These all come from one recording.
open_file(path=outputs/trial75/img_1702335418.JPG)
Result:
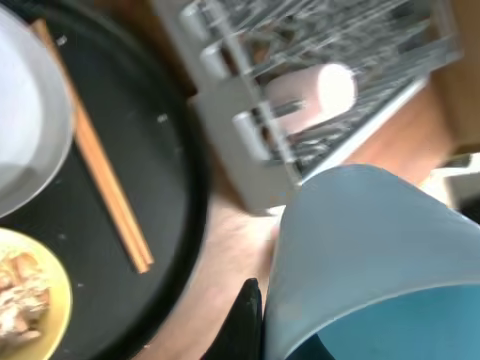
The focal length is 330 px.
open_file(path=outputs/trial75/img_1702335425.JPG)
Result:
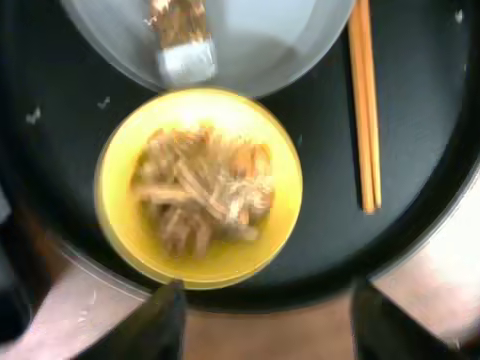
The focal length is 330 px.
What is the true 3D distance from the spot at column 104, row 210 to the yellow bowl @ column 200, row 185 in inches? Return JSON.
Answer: {"answer_in": 2.4}
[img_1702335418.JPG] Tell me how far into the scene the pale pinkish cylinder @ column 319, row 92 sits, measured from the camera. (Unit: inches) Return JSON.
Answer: {"answer_in": 13.8}
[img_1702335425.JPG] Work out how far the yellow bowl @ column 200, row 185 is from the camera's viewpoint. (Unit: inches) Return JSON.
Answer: {"answer_in": 8.9}
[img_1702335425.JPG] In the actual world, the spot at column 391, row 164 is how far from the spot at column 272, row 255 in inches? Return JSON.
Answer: {"answer_in": 5.1}
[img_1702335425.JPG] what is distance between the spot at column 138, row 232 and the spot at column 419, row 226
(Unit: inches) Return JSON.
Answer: {"answer_in": 8.5}
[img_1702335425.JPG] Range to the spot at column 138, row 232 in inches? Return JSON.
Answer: {"answer_in": 8.6}
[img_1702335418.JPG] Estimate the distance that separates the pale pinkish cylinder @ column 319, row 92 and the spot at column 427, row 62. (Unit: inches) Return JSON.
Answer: {"answer_in": 15.6}
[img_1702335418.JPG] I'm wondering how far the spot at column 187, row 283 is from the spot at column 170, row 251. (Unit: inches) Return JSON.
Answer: {"answer_in": 1.5}
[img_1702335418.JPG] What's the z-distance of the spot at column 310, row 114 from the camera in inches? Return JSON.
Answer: {"answer_in": 14.5}
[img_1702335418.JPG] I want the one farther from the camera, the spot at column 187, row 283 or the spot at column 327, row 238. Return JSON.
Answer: {"answer": "spot at column 187, row 283"}
